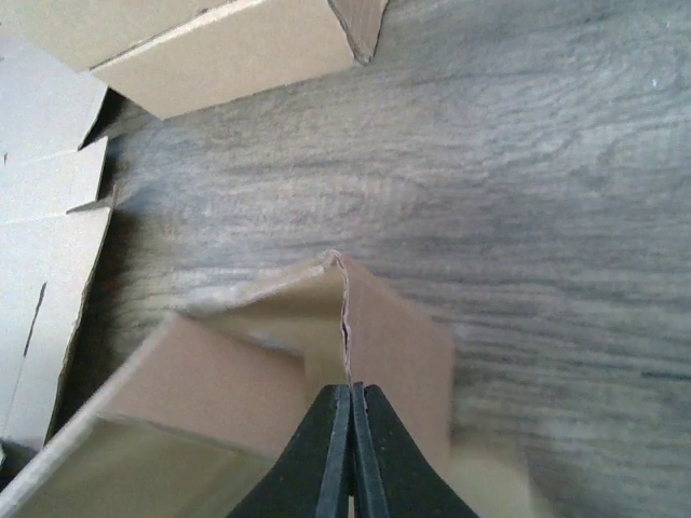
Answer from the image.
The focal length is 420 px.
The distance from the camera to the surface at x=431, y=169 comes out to 8.2in.
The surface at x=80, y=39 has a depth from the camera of 9.8in.
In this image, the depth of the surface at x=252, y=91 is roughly 11.2in.
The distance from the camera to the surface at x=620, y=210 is 6.5in.
